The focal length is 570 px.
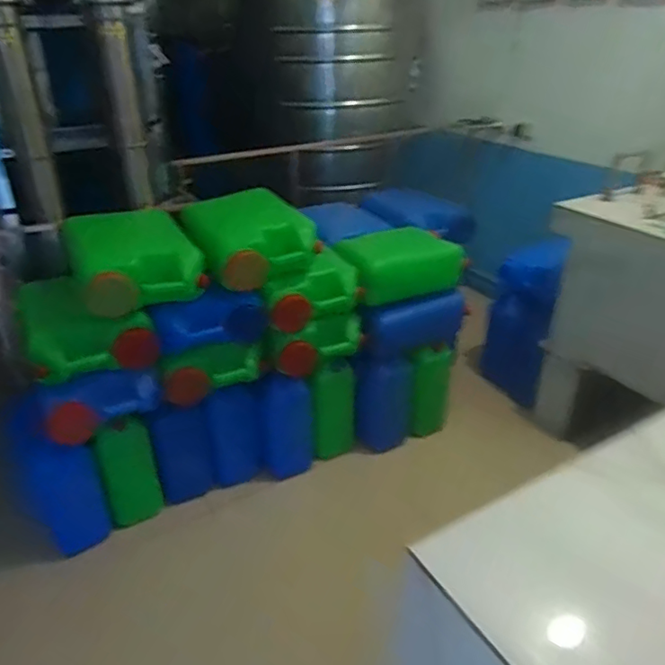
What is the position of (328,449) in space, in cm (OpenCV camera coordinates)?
(-1.4, 41.8, 202.5)

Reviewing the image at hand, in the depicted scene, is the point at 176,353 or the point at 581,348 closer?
the point at 176,353

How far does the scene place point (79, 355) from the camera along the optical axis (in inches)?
61.36

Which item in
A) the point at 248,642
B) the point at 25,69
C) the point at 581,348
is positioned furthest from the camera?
the point at 581,348

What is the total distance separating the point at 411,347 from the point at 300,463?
0.575m

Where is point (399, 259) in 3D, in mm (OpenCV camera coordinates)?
(221, -242, 1873)

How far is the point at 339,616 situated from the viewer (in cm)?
142.5

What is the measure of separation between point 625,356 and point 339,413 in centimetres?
103.0

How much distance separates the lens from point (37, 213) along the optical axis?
179.5 centimetres

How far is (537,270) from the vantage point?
86.04 inches

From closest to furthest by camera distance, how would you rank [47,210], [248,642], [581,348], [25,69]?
[248,642] → [25,69] → [47,210] → [581,348]

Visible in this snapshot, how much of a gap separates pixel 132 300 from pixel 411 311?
3.079ft

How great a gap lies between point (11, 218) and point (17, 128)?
0.403 m

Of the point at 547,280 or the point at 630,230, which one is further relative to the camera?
the point at 547,280

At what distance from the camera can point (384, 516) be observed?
152.3 cm

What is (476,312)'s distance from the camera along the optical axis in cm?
277.6

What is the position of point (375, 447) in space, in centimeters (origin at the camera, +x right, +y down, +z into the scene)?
(15.8, 42.8, 210.3)

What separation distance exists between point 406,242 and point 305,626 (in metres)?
1.180

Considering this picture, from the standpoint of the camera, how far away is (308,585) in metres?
1.453

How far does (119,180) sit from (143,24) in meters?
0.490

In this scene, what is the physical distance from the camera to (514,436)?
2224 millimetres

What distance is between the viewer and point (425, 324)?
79.65 inches

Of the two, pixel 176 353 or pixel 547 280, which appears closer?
pixel 176 353
